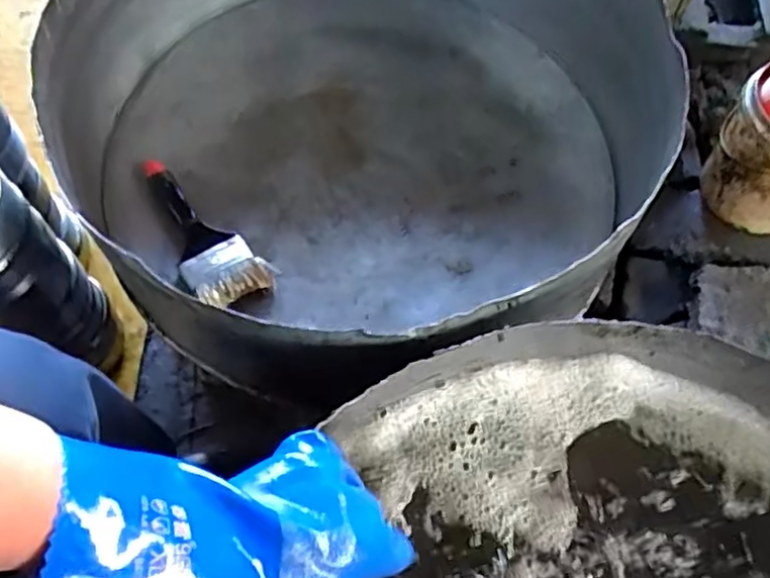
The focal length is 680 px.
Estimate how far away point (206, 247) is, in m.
0.676
